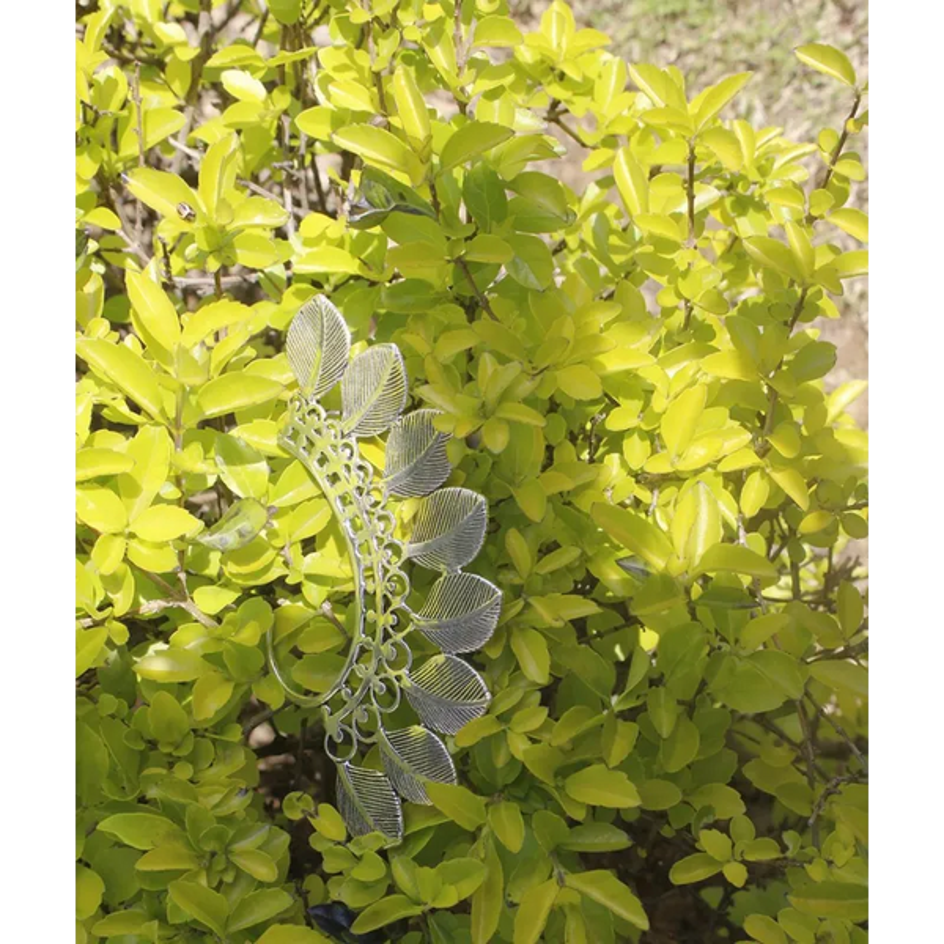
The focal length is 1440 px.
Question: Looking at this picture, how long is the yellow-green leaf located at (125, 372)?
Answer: approximately 2.3 cm

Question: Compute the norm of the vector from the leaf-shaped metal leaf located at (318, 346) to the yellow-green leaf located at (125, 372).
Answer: approximately 4.0 cm

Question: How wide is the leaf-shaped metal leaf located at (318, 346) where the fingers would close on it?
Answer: approximately 1.3 cm

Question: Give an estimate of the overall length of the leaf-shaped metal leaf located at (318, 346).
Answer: approximately 2.1 cm

